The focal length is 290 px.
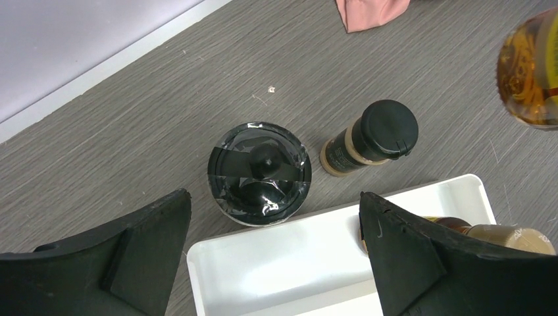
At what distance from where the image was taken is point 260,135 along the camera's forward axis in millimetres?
170

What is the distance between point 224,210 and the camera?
0.160 meters

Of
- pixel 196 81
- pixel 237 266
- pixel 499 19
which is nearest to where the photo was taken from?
pixel 237 266

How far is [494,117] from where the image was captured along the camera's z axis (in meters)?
0.327

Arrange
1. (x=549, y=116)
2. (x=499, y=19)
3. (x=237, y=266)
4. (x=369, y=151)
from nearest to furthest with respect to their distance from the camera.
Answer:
1. (x=549, y=116)
2. (x=369, y=151)
3. (x=237, y=266)
4. (x=499, y=19)

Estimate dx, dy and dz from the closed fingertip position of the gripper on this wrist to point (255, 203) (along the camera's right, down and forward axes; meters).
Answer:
(-0.011, 0.007, 0.012)

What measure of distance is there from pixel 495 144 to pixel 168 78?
36.4 cm

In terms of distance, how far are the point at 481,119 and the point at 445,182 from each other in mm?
125

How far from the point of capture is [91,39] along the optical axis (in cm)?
26.1

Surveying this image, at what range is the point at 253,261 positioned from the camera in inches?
10.15

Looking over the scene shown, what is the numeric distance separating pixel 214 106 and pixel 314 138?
0.106 meters

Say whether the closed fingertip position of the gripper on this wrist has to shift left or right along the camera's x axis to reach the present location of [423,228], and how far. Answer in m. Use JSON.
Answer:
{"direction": "right", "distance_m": 0.048}

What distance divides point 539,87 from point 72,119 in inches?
12.84

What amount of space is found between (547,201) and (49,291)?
433 millimetres

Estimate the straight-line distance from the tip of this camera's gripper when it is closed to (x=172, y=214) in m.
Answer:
0.051

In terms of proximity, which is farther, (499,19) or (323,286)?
(499,19)

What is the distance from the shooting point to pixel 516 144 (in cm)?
32.4

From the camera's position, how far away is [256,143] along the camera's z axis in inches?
6.61

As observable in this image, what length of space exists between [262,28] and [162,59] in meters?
0.110

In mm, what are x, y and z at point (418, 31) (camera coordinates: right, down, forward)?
(166, -152, 336)

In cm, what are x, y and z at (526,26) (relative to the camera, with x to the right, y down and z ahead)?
(8.9, -4.8, 10.1)

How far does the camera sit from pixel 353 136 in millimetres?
206

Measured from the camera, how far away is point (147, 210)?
10.8 centimetres

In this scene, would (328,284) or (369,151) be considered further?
(328,284)

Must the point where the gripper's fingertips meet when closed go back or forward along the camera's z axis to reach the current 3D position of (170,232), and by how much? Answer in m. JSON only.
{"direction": "back", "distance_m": 0.029}

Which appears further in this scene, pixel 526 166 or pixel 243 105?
pixel 526 166

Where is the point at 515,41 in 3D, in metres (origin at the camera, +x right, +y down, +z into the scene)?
(0.087, -0.043, 0.103)
